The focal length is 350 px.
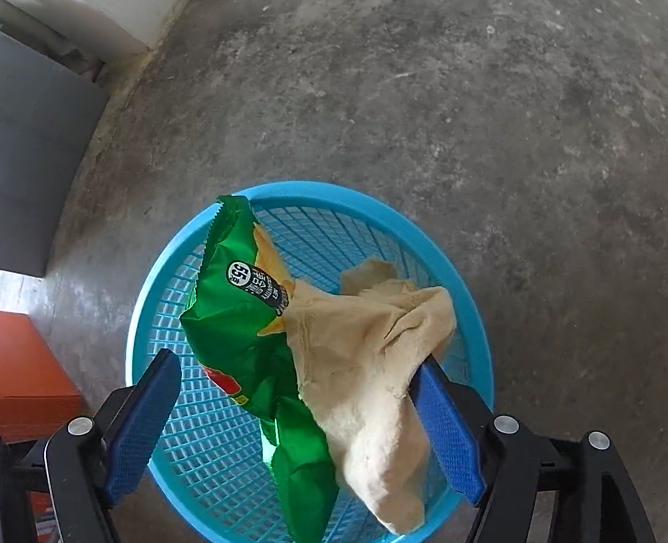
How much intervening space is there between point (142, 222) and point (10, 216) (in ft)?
1.431

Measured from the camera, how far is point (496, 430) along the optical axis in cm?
7.5

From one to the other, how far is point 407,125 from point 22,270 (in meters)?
0.950

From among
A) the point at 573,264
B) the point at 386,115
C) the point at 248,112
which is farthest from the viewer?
the point at 248,112

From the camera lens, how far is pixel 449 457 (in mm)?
82

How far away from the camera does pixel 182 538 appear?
432 millimetres

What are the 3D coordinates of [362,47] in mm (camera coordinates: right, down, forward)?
(52, -343, 464)

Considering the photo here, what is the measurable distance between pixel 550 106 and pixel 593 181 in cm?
11.0

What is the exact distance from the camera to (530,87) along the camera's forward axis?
0.363 metres

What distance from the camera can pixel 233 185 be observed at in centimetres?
50.2

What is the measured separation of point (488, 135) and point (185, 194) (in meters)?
0.467

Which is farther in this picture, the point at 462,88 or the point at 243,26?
the point at 243,26

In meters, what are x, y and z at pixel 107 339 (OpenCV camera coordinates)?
(-0.429, 0.134, 0.563)

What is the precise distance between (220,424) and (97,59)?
103.9 centimetres

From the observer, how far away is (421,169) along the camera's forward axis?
40.3 cm

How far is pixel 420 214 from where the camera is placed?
395 millimetres

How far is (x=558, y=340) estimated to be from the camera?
316 millimetres

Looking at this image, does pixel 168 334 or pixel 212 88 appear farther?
pixel 212 88

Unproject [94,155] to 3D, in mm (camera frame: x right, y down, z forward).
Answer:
(-594, -294, 703)

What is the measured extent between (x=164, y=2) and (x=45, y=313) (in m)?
0.897

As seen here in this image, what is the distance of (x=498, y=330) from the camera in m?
0.343

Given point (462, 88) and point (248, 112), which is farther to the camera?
point (248, 112)

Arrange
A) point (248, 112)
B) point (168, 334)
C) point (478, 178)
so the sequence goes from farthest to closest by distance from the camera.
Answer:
1. point (248, 112)
2. point (478, 178)
3. point (168, 334)
